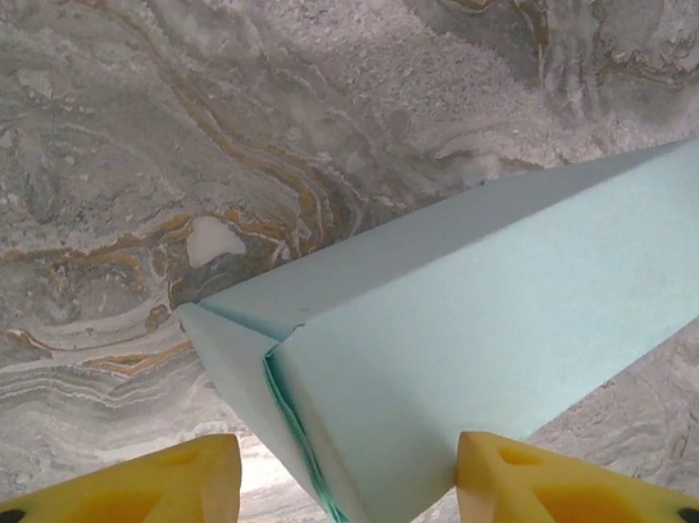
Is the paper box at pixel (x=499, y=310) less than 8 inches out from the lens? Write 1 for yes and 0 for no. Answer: 1
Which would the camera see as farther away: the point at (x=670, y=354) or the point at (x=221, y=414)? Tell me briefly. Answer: That's the point at (x=670, y=354).
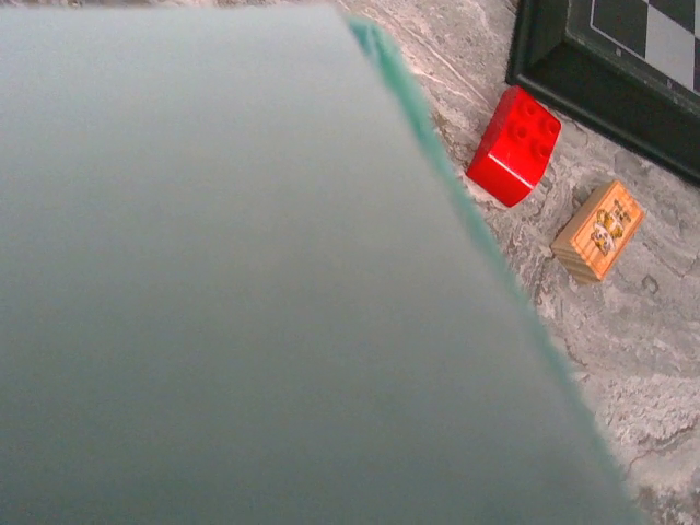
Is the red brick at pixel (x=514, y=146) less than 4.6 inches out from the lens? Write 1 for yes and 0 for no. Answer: 0
